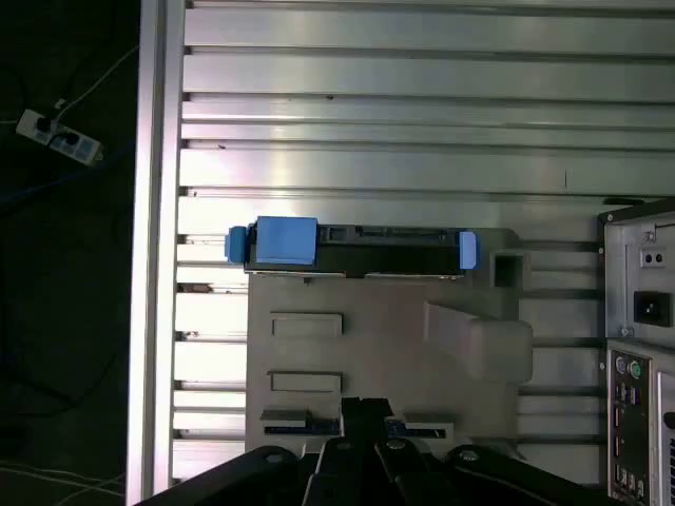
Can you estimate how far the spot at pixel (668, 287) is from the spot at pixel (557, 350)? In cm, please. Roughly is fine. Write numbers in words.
nine centimetres
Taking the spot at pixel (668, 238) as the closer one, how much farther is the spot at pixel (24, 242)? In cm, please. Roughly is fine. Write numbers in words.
eighty-seven centimetres
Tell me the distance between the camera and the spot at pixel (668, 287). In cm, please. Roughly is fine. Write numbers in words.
twenty-nine centimetres
